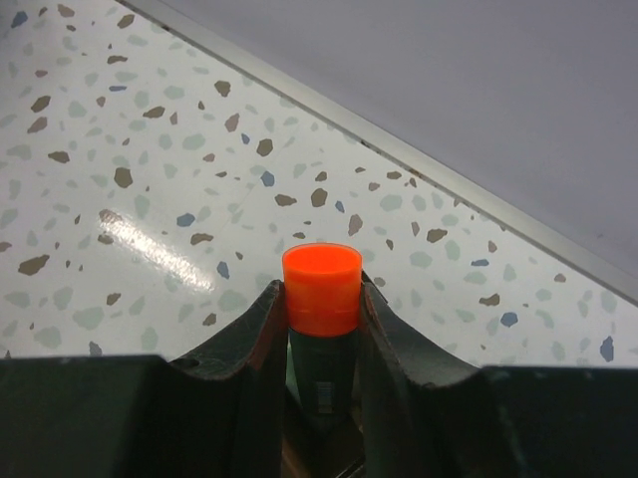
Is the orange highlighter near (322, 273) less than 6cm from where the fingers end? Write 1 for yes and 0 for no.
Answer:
1
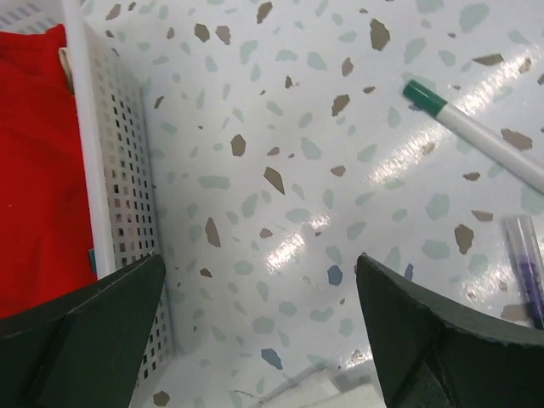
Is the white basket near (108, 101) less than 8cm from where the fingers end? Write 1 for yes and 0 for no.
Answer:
0
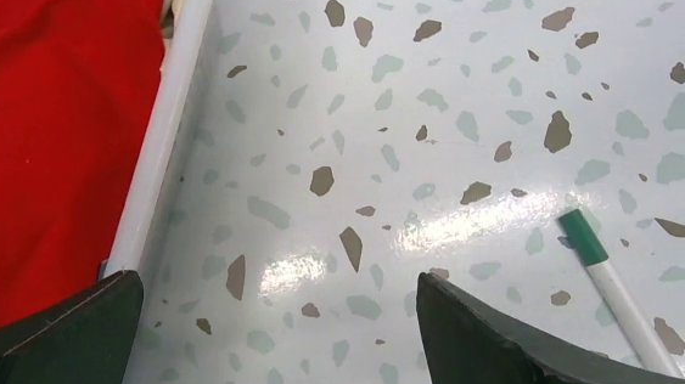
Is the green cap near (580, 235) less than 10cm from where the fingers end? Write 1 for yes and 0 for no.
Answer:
0
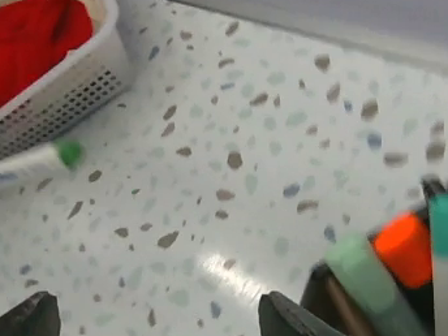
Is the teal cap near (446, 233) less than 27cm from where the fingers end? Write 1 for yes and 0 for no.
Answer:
1
